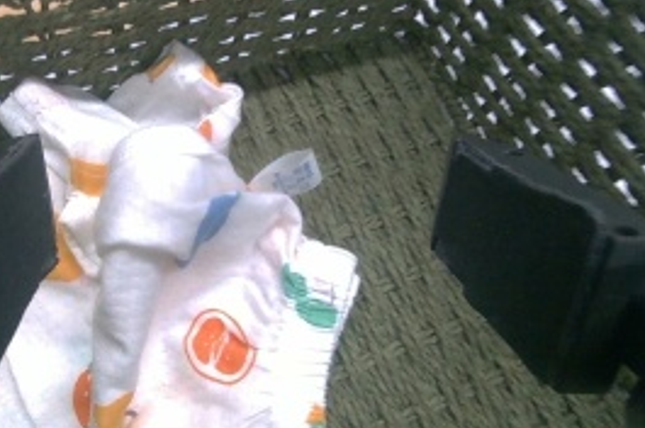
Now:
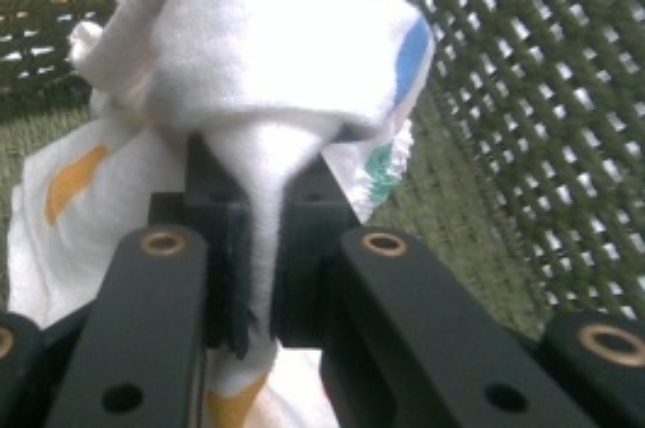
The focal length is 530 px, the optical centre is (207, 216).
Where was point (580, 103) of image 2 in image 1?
[610, 103]
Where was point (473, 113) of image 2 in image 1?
[489, 118]
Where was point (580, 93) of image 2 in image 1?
[607, 92]
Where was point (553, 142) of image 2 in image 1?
[581, 147]
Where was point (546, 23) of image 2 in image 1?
[562, 16]
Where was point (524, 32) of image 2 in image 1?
[537, 29]
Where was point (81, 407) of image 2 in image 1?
on the gripper
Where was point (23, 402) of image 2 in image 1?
on the gripper
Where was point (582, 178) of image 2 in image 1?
[619, 186]
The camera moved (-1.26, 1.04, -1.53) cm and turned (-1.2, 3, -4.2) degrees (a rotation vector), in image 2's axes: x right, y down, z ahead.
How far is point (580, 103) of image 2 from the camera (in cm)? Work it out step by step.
In image 1: (610, 103)
Lens distortion: small
Corrected for the turn = (610, 103) rotated by (1.2, -3, 4.2) degrees = (577, 124)
Parallax in y = 124 − 103 = 21 px
Pixels from centre = 124 − 216 = -92 px
Depth = (focal length × move down − pixels from centre × move ahead) / parallax = (530 × 1.04 − (-92) × (-1.53)) / 21 = (551.2 − 140.76) / 21 = 410.44 / 21 = 19.5 cm
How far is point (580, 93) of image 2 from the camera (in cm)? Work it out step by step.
In image 1: (607, 92)
Lens distortion: small
Corrected for the turn = (607, 92) rotated by (1.2, -3, 4.2) degrees = (575, 113)
Parallax in y = 113 − 93 = 20 px
Pixels from centre = 113 − 216 = -103 px
Depth = (focal length × move down − pixels from centre × move ahead) / parallax = (530 × 1.04 − (-103) × (-1.53)) / 20 = (551.2 − 157.59) / 20 = 393.61 / 20 = 19.7 cm
